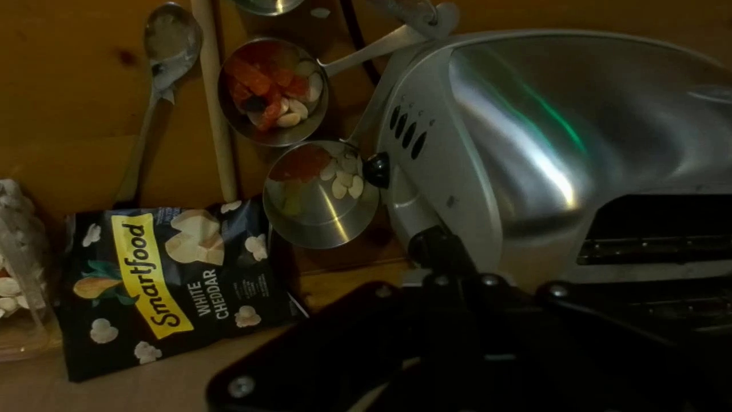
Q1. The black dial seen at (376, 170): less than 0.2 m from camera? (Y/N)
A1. N

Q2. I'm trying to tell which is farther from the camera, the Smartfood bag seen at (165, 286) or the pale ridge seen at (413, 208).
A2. the Smartfood bag

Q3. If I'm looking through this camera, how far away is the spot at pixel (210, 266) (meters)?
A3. 0.306 m

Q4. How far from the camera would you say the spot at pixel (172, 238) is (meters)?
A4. 0.309 m

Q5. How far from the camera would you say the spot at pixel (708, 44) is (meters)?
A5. 0.331 m

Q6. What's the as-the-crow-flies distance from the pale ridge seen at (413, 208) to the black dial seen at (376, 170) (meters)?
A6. 0.036 m

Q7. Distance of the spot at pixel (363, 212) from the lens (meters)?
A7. 0.331 m

